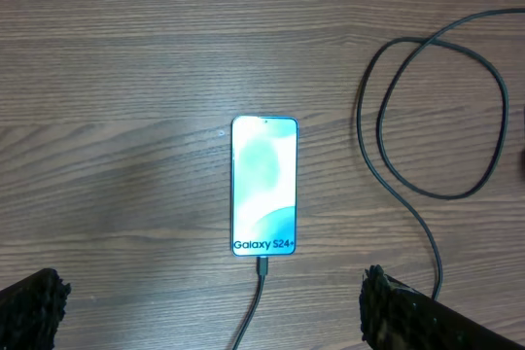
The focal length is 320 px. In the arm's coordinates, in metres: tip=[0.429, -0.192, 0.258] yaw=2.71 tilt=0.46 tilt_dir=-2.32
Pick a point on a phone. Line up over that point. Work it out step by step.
Phone: pixel (264, 135)
Where the gripper would land: (179, 200)
Offset right in the image: about 0.095 m
Offset up in the image: about 0.074 m
Image right, in the arm's axes = (cos(yaw), sin(yaw)) = (cos(2.71), sin(2.71)) = (-0.908, 0.418)
Image up, in the arm's axes = (-sin(yaw), cos(yaw)) = (-0.418, -0.908)
Move = offset right * image right + offset up * image up = 0.095 * (-0.908, 0.418) + 0.074 * (-0.418, -0.908) = (-0.117, -0.027) m
New position = tip + move = (0.429, -0.192) + (-0.117, -0.027) = (0.312, -0.219) m
Length of the move = sqrt((-0.117)^2 + (-0.027)^2) = 0.120 m
Lined up before the move (within 0.02 m)? 0.120 >= 0.02, so no
